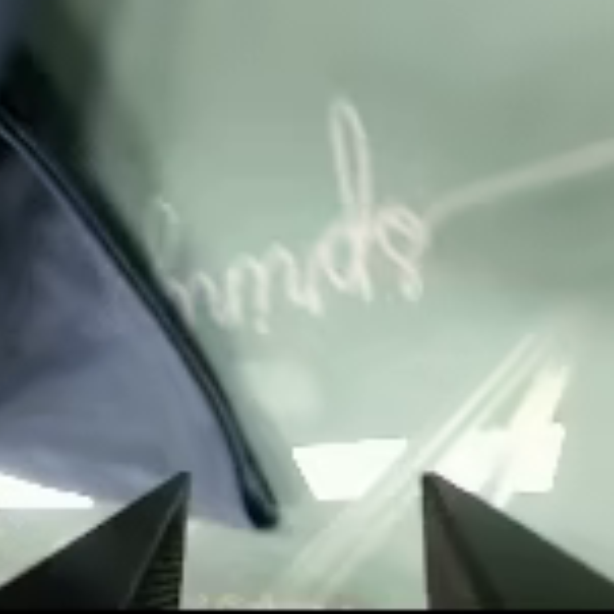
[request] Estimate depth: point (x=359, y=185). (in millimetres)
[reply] 208 mm
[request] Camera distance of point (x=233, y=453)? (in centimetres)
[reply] 28.9 cm
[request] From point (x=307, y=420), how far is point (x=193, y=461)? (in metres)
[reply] 0.060 m
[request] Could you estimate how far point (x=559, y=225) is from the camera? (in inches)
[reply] 7.2 in
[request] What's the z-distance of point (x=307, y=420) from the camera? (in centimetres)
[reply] 26.3 cm
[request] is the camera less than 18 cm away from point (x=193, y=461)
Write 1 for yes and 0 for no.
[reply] 0
